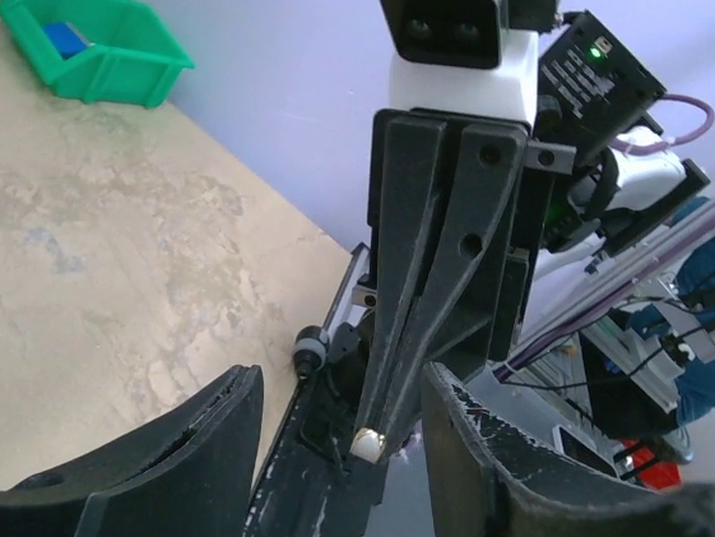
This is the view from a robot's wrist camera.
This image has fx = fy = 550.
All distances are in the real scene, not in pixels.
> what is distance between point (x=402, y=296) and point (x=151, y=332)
37.8 centimetres
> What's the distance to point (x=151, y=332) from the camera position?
50.8 centimetres
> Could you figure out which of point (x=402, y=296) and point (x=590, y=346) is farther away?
Point (x=590, y=346)
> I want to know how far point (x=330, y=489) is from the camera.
51.4 centimetres
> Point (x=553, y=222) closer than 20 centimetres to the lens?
No
